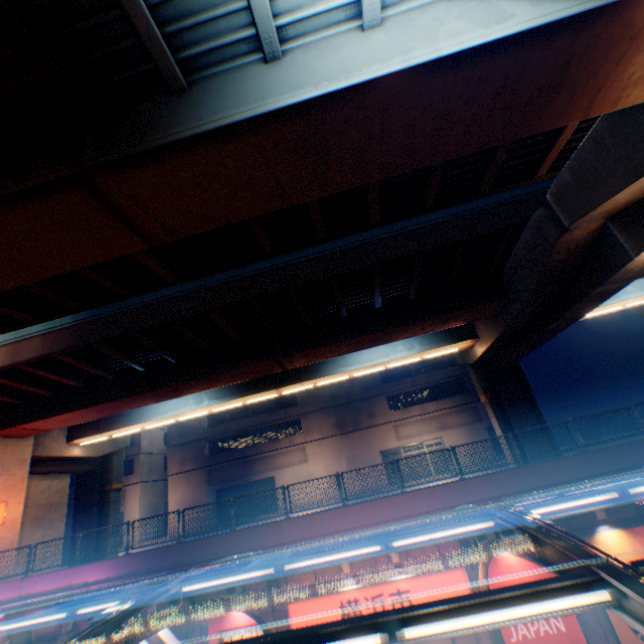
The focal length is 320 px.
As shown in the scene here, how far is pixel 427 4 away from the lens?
554cm

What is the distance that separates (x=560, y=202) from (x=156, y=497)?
147ft

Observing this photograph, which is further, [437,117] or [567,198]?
[567,198]

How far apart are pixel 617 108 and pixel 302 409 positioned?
110 ft

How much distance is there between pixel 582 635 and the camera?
10594mm

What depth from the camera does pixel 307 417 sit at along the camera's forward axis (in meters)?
35.3

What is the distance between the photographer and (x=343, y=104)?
5.31m

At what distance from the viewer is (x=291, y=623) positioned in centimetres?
1189

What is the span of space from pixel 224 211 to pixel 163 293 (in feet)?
28.0

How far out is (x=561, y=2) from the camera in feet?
16.3

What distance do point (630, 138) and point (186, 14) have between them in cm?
976

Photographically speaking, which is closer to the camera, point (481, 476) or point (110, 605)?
point (110, 605)

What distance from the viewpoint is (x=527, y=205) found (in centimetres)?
1251

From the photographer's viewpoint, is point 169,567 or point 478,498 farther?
point 169,567

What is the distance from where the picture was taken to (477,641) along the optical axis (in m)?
11.1

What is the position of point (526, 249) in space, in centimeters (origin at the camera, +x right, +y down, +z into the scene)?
(802, -286, 1262)

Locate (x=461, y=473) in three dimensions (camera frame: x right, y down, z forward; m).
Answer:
(5.81, 6.31, 13.42)

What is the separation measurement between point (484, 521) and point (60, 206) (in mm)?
10197

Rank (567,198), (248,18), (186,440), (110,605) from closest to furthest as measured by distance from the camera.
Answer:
(248,18)
(110,605)
(567,198)
(186,440)

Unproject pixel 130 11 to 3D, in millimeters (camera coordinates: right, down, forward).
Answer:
(-2798, -4530, 4699)

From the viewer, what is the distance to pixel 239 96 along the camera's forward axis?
5.44 metres

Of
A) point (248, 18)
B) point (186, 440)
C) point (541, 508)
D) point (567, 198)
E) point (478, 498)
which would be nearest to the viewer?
point (248, 18)

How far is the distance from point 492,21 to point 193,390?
17.7m
